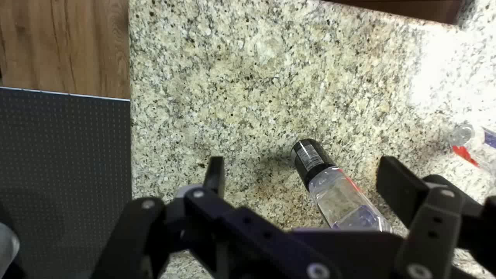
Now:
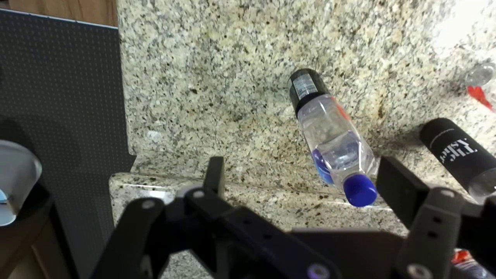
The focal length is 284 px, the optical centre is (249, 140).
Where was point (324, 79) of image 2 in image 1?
[324, 146]
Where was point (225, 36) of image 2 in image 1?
[232, 114]
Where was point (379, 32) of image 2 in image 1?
[369, 104]
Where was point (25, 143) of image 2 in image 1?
[4, 218]
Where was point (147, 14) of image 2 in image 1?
[159, 100]
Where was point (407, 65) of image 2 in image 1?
[396, 130]
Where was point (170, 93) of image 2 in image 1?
[178, 169]
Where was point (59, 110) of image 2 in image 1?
[44, 181]
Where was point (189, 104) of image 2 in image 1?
[196, 178]
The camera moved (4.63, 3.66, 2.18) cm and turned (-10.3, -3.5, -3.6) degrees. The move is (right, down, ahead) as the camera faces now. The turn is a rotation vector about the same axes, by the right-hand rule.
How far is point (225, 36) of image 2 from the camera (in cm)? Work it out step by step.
Same point in image 1: (232, 114)
Lens distortion: small
With the camera's turn undone = (232, 114) rotated by (10.3, 3.5, 3.6) degrees = (252, 61)
Parallax in x = 252 - 225 = 27 px
Pixels from centre = 252 - 249 = 3 px
Depth = (focal length * move right - pixels from centre * move ahead) / parallax = (284 * 4.63 - 3 * 2.18) / 27 = (1314.92 - 6.54) / 27 = 1308.38 / 27 = 48.5 cm
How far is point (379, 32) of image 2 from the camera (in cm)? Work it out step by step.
Same point in image 1: (369, 104)
Lens distortion: small
With the camera's turn undone = (369, 104) rotated by (10.3, 3.5, 3.6) degrees = (399, 57)
Parallax in y = 57 - 32 = 25 px
Pixels from centre = 57 - 140 = -83 px
Depth = (focal length * move down - pixels from centre * move ahead) / parallax = (284 * 3.66 - (-83) * 2.18) / 25 = (1039.44 - (-180.94)) / 25 = 1220.38 / 25 = 48.8 cm
